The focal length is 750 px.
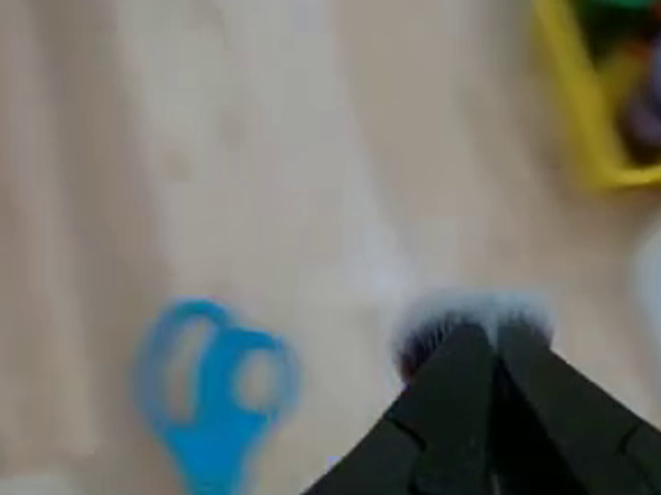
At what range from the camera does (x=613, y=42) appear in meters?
0.303

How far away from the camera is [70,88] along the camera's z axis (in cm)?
33.2

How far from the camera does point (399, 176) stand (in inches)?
12.91

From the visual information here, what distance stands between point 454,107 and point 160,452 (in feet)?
0.628

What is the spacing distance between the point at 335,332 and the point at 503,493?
0.223 metres

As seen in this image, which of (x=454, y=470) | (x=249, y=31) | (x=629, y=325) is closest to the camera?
(x=454, y=470)

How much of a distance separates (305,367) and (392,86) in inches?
5.18

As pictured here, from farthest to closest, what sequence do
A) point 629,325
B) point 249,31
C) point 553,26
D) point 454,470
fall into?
point 249,31 → point 629,325 → point 553,26 → point 454,470

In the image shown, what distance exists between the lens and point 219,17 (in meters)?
0.343

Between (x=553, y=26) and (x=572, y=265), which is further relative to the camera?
(x=572, y=265)

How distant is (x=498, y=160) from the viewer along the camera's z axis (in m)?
0.332

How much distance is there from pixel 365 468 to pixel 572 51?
257 millimetres

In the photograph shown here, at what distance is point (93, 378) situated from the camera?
302mm

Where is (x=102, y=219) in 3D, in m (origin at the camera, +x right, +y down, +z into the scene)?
(-0.092, -0.012, 0.318)

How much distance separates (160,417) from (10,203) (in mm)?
107

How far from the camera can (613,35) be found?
0.298 m

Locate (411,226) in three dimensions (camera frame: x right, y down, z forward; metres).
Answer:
(0.036, -0.009, 0.323)

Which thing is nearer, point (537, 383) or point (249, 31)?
point (537, 383)

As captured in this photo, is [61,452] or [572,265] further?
[572,265]

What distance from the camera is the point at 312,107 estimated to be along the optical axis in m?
0.334

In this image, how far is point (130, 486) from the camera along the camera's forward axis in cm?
29.3

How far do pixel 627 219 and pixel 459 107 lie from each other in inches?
3.65

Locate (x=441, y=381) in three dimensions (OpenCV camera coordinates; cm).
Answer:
(1.3, 1.5, 8.4)
